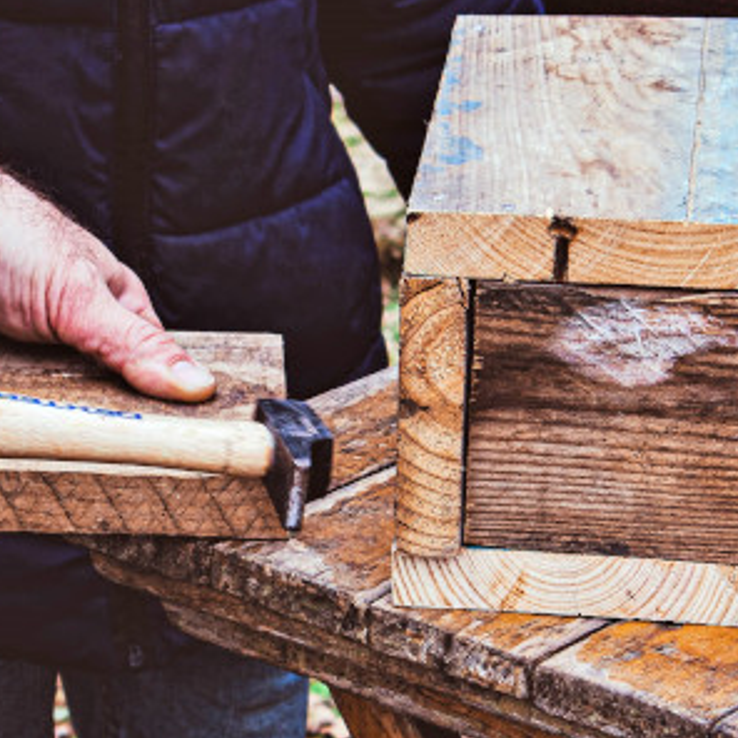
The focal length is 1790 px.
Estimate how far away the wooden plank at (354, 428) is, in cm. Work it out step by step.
Endpoints: (350, 382), (375, 472)
Real size ≈ 9.3 cm
Size in pixels = √((375 − 350)² + (472 − 382)²) = 93 px
Depth = focal length × real size ÷ size in pixels = 1790 × 9.3 ÷ 93 = 179.0 cm
